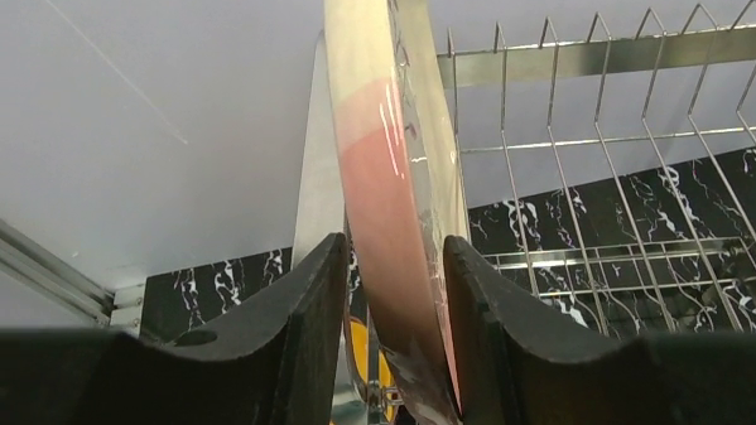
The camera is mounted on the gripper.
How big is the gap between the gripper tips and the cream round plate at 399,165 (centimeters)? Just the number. 5.3
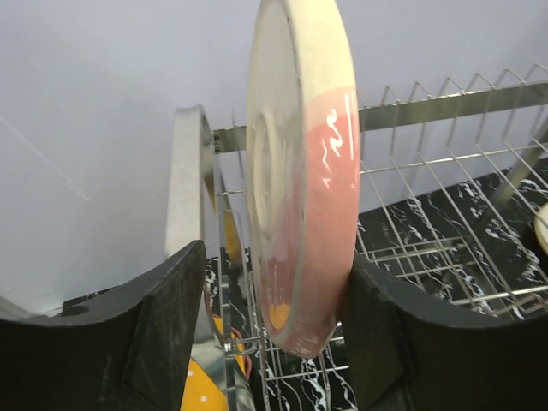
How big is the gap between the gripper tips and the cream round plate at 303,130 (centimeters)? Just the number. 6.7
